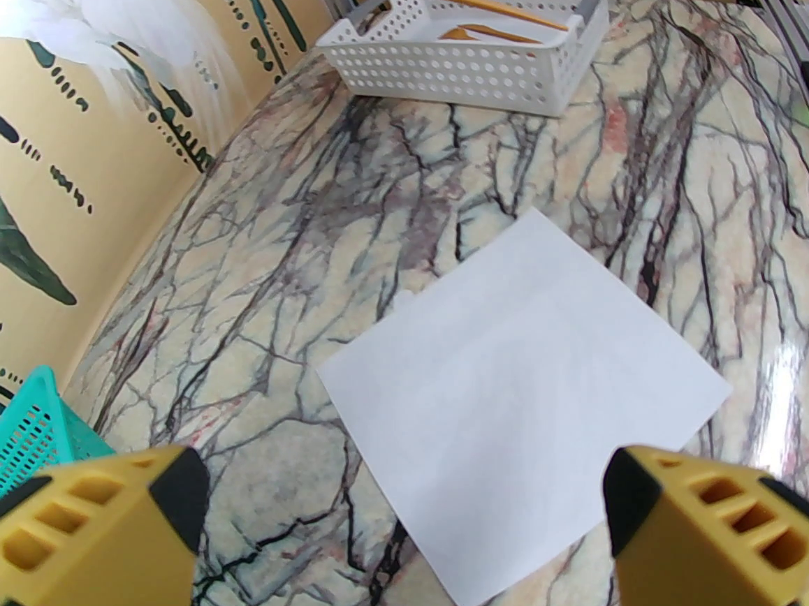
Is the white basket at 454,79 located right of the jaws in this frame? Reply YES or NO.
YES
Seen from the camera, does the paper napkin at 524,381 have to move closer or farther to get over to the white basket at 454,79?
Farther
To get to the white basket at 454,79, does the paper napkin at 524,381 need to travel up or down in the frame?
Up
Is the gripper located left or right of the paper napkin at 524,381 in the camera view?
Left
